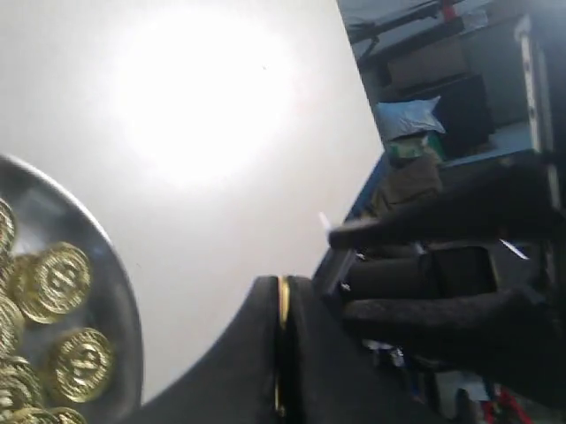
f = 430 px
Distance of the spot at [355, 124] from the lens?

70.3 centimeters

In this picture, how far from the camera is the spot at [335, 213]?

56.4 centimeters

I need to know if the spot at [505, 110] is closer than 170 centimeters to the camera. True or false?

false

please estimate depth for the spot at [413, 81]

327.8 centimeters

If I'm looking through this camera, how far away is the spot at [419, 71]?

323.2 centimeters

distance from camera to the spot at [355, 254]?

53.0 centimeters

